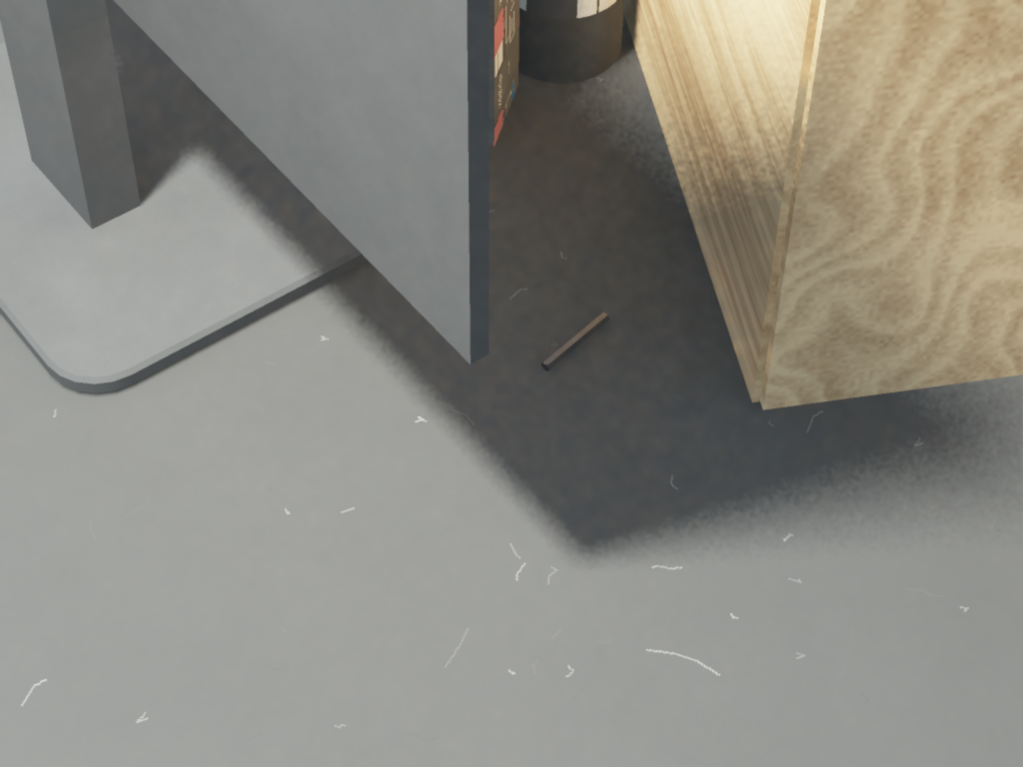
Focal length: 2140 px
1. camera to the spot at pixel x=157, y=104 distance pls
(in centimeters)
100.6 centimetres
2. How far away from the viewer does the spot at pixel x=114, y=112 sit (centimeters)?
91.5 centimetres
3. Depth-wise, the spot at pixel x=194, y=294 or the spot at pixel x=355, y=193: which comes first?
the spot at pixel x=355, y=193
